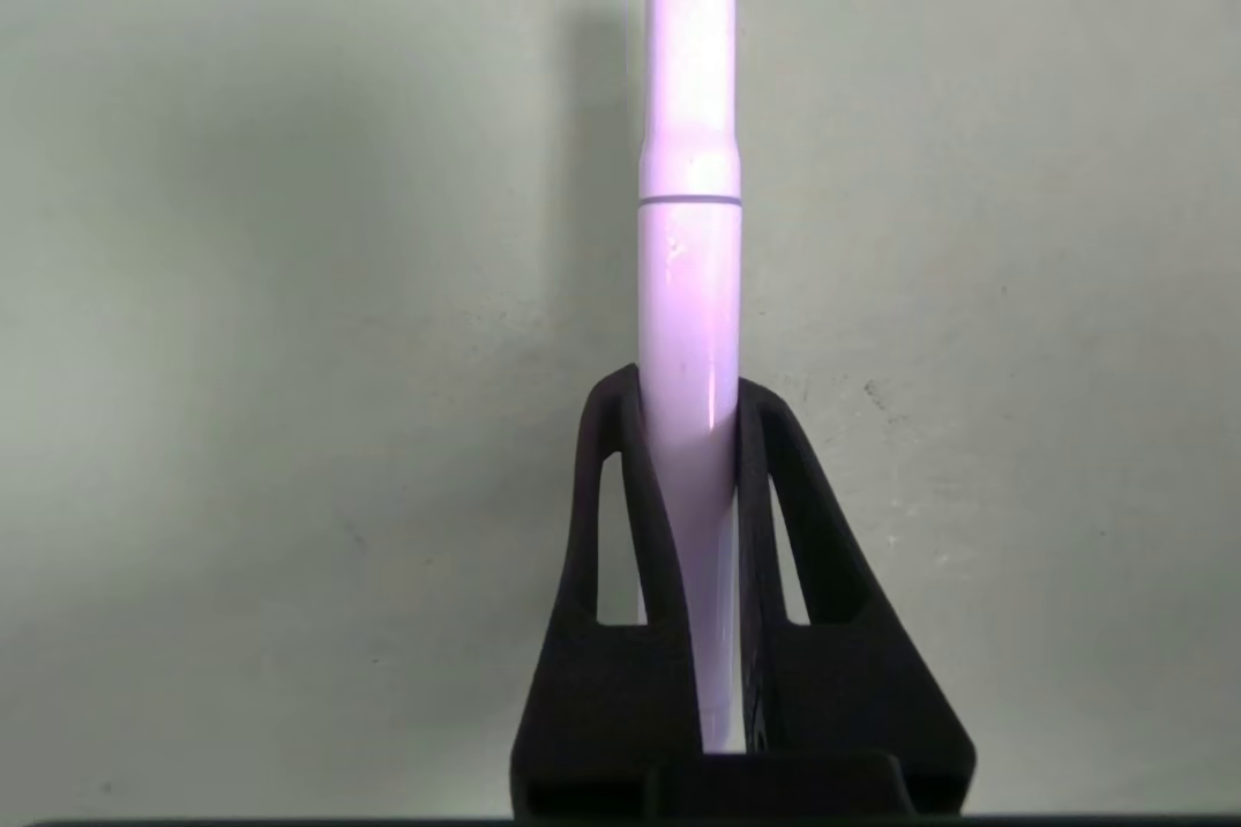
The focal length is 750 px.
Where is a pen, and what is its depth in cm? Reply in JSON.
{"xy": [689, 290], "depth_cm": 14.0}
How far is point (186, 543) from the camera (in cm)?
15.6
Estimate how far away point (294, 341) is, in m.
0.152
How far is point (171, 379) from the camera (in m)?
0.153
